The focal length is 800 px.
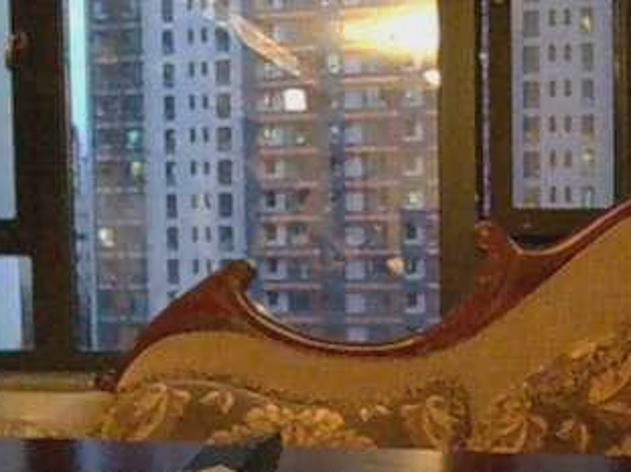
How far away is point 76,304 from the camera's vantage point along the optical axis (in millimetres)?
2709

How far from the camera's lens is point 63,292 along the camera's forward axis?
2716 millimetres

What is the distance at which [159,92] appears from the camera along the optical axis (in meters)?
2.635

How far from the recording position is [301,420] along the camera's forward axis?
1.492 meters

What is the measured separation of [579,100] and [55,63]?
1648mm

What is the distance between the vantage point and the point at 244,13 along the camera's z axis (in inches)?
100.89

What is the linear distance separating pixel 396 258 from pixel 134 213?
857 mm

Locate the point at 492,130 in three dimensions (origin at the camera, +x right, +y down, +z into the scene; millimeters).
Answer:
(489, -292, 2161)

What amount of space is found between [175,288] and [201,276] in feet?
0.323

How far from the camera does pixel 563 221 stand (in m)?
2.212

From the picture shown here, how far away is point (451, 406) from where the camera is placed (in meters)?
1.485

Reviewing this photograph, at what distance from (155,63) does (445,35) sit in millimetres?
924

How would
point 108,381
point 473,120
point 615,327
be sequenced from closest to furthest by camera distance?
point 615,327
point 108,381
point 473,120

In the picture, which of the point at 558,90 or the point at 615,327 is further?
the point at 558,90

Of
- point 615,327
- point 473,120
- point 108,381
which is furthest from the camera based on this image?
point 473,120

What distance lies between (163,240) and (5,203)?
543 millimetres

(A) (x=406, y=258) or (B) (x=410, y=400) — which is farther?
(A) (x=406, y=258)

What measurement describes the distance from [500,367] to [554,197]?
0.870 meters

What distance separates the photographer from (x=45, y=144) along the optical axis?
8.904ft

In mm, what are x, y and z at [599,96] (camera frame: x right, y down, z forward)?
(824, -409, 2230)

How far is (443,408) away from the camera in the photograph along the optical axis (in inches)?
58.12

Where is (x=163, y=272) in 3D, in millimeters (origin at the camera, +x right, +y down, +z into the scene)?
(-474, 118, 2642)

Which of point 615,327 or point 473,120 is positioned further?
point 473,120
